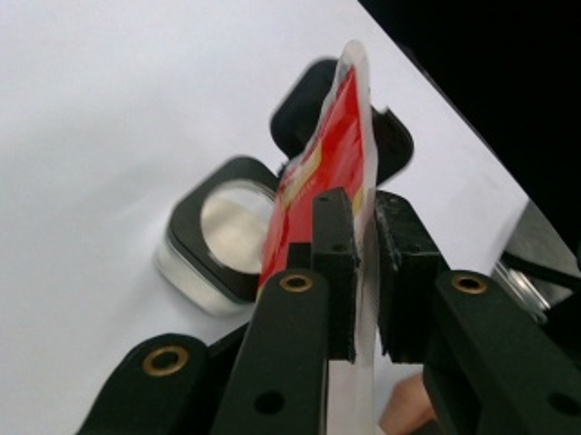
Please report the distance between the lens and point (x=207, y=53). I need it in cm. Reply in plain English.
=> 36cm.
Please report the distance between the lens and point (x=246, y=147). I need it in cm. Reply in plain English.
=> 34cm.
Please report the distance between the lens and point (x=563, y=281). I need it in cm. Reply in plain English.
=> 123cm.
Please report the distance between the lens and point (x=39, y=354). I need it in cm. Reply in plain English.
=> 24cm.
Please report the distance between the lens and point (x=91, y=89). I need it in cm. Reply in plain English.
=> 31cm.
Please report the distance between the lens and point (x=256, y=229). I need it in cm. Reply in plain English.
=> 32cm.
